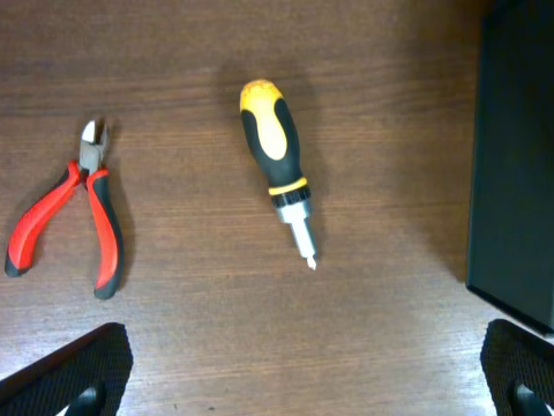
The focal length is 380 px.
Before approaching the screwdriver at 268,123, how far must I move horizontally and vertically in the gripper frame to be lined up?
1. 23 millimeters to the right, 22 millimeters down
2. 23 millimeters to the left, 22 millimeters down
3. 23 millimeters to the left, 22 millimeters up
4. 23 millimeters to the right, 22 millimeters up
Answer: 3
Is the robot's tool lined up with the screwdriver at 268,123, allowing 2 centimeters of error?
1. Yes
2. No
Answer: 2
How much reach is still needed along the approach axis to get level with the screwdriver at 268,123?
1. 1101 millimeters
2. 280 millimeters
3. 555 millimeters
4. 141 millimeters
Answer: 4
